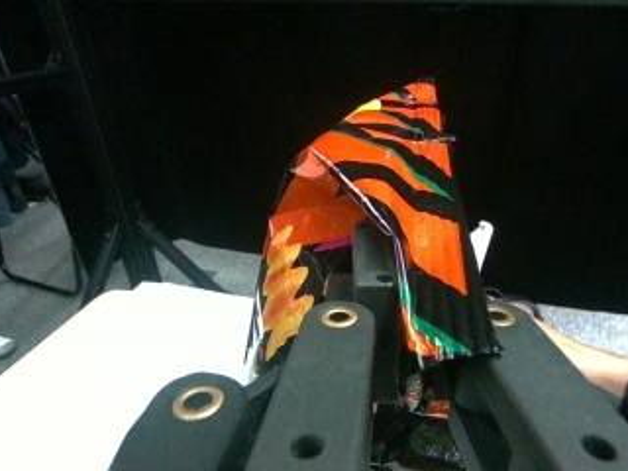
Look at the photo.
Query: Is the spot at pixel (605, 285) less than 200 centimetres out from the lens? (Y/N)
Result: Y
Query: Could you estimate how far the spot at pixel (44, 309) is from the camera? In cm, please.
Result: 158.0 centimetres
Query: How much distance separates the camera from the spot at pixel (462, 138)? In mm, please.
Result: 1095 millimetres
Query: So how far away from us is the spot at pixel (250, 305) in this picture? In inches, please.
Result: 22.2 inches
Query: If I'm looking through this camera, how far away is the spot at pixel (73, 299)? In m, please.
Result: 1.623 metres
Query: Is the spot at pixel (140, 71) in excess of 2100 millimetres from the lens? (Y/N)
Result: N
